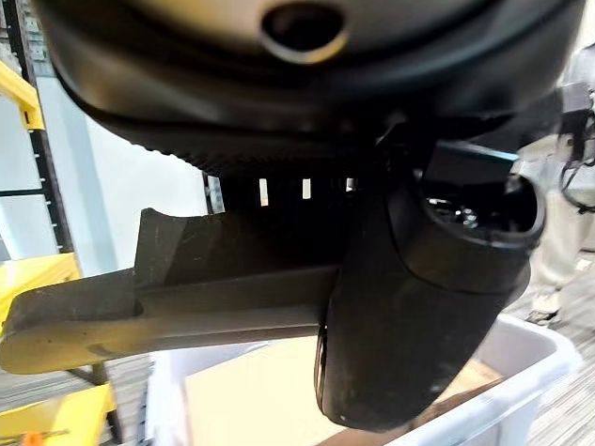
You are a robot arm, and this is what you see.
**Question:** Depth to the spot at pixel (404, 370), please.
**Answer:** about 7.3 centimetres

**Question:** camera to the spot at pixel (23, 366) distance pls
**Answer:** about 11.0 centimetres

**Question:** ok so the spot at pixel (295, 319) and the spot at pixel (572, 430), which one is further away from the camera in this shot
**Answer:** the spot at pixel (572, 430)

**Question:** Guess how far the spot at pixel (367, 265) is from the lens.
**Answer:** about 6.6 centimetres

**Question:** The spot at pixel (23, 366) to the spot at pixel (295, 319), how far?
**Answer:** about 10.8 centimetres

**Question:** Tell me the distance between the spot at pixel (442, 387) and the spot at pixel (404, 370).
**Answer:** about 1.5 centimetres

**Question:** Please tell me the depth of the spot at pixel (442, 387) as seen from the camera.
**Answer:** about 7.7 centimetres

